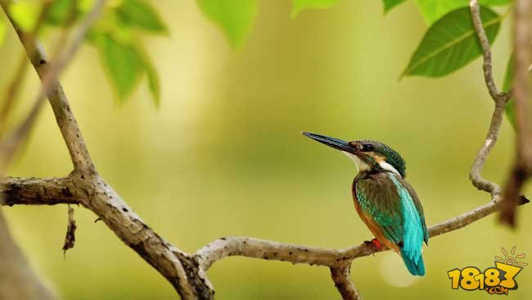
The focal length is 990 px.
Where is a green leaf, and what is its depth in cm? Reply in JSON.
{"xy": [451, 43], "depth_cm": 69.8}
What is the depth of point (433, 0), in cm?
69.0
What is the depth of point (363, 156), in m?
0.919
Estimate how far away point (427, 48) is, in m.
0.701
